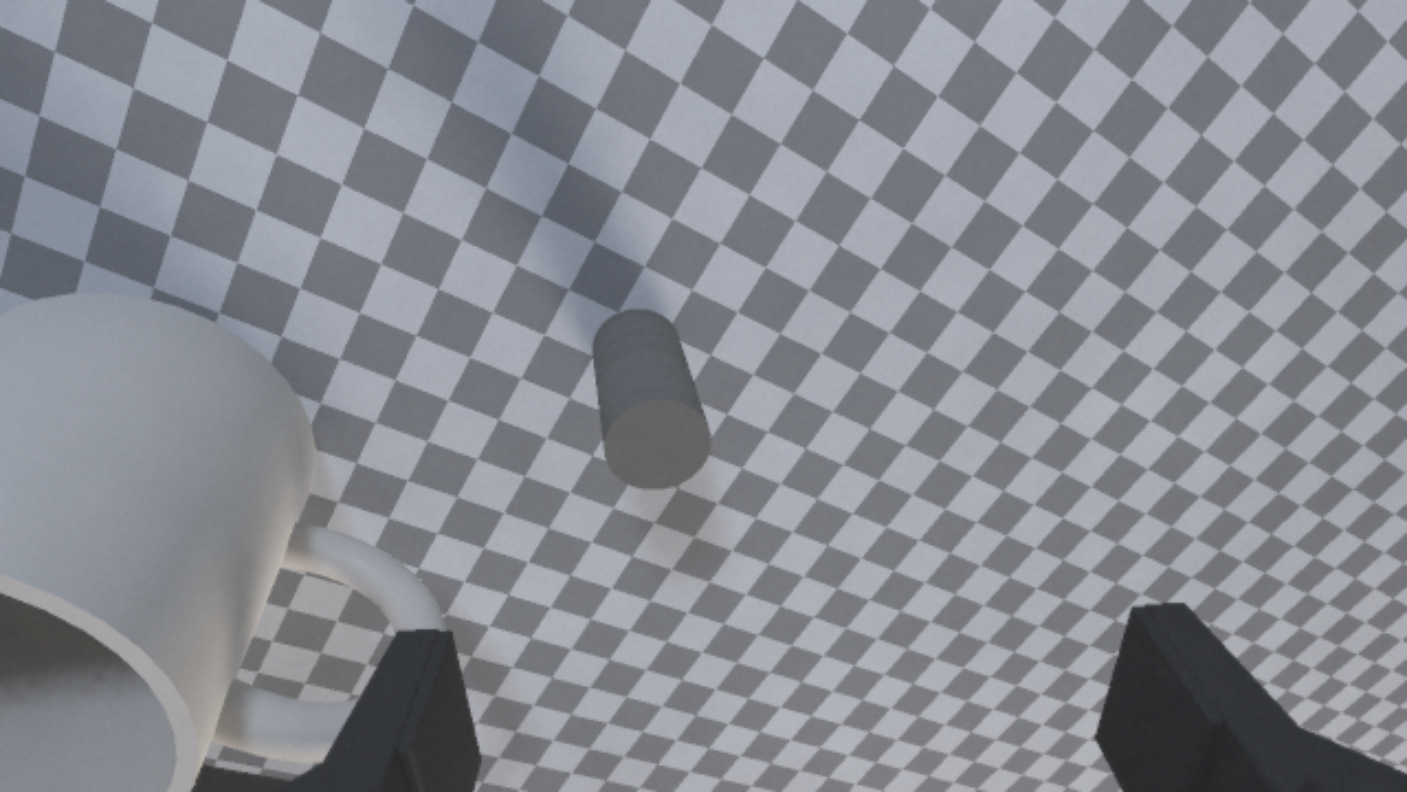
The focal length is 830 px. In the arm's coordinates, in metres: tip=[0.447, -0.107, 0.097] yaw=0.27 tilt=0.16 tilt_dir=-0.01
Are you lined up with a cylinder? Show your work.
Cylinder: pixel (647, 401)
Spot straight below the gripper: (708, 434)
Gap right in the picture ~ -0.011 m
Gap up in the picture ~ 0.009 m
Picture right, in the arm's axes = (cos(yaw), sin(yaw)) = (cos(0.27), sin(0.27)) = (0.964, 0.267)
Picture up, in the arm's axes = (-sin(yaw), cos(yaw)) = (-0.267, 0.964)
Move = gap right * picture right + gap up * picture up = -0.011 * (0.964, 0.267) + 0.009 * (-0.267, 0.964) = (-0.013, 0.006) m
Goal = tip + move = (0.447, -0.107) + (-0.013, 0.006) = (0.434, -0.101) m
Distance to move = sqrt((-0.013)**2 + 0.006**2) = 0.014 m
Lined up (within 0.02 m)? 0.014 < 0.02, so yes
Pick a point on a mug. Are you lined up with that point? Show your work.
Mug: pixel (154, 546)
Spot straight below the gripper: (708, 434)
Gap right in the picture ~ -0.088 m
Gap up in the picture ~ 0.006 m, ignoring height (the point only appears below the landing spot because of the viewpoint)
Picture right, in the arm's axes = (cos(yaw), sin(yaw)) = (cos(0.27), sin(0.27)) = (0.964, 0.267)
Picture up, in the arm's axes = (-sin(yaw), cos(yaw)) = (-0.267, 0.964)
Move = gap right * picture right + gap up * picture up = -0.088 * (0.964, 0.267) + 0.006 * (-0.267, 0.964) = (-0.086, -0.018) m
Goal = tip + move = (0.447, -0.107) + (-0.086, -0.018) = (0.361, -0.125) m
Distance to move = sqrt((-0.086)**2 + (-0.018)**2) = 0.088 m
Lined up (within 0.02 m)? 0.088 >= 0.02, so no
